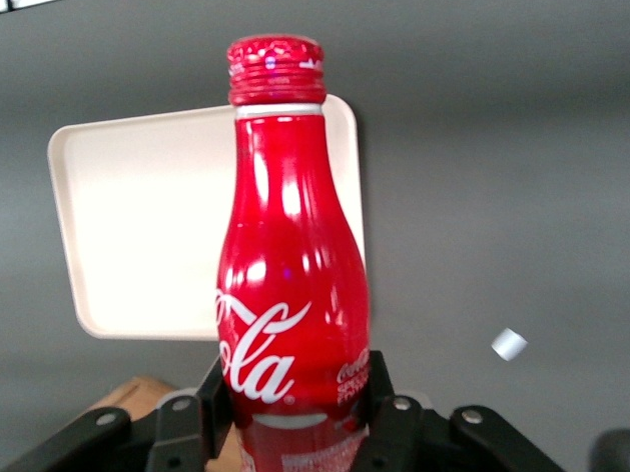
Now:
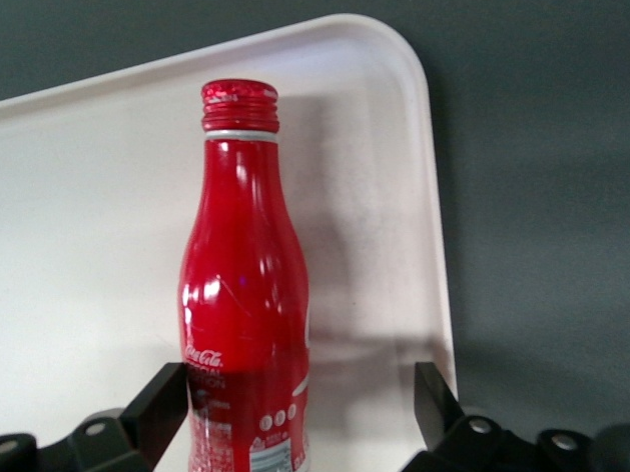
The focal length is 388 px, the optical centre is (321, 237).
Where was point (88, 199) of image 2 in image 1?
[197, 163]
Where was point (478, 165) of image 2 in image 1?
[376, 158]
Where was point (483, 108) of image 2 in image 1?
[379, 135]
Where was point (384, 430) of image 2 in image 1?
hidden
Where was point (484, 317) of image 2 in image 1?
[377, 222]
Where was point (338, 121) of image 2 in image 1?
hidden
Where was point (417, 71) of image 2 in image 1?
[353, 118]
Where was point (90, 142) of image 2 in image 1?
[201, 136]
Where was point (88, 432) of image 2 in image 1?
on the gripper
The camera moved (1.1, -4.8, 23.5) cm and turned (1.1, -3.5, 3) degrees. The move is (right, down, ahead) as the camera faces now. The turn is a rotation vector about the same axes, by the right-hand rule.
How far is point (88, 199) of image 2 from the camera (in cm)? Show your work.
Match in image 1: (197, 163)
Lens distortion: small
With the camera's turn undone = (197, 163) rotated by (-1.1, 3.5, -3) degrees = (220, 178)
Disparity in x = 220 − 88 = 132 px
Pixels from centre = 220 − 321 = -101 px
Depth = (focal length × move right − pixels from centre × move ahead) / disparity = (388 × 1.1 − (-101) × 23.5) / 132 = (426.8 − (-2373.5)) / 132 = 2800.3 / 132 = 21.2 cm
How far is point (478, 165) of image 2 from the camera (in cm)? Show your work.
Match in image 1: (376, 158)
Lens distortion: small
With the camera's turn undone = (376, 158) rotated by (-1.1, 3.5, -3) degrees = (396, 162)
Disparity in x = 396 − 478 = -82 px
Pixels from centre = 396 − 321 = 75 px
Depth = (focal length × move right − pixels from centre × move ahead) / disparity = (388 × 1.1 − 75 × 23.5) / (-82) = (426.8 − 1762.5) / (-82) = -1335.7 / (-82) = 16.3 cm
